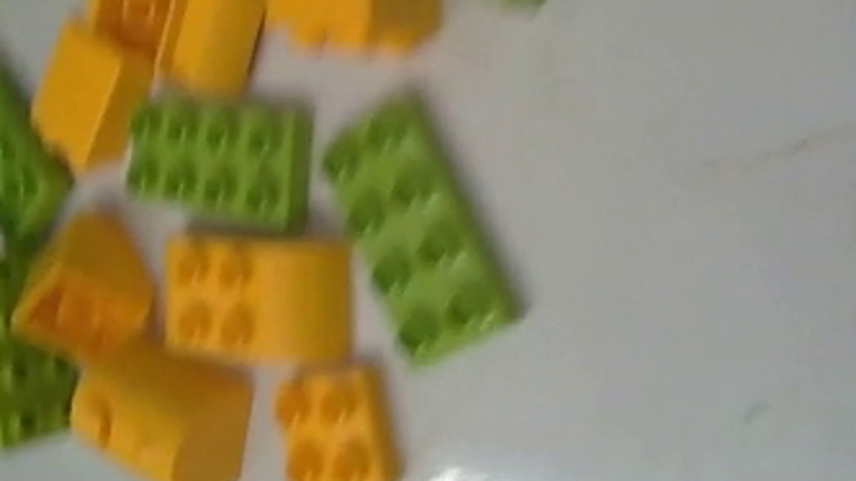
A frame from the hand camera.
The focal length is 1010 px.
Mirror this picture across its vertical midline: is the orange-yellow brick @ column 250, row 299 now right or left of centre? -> right
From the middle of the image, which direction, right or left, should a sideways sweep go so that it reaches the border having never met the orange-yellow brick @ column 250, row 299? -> right
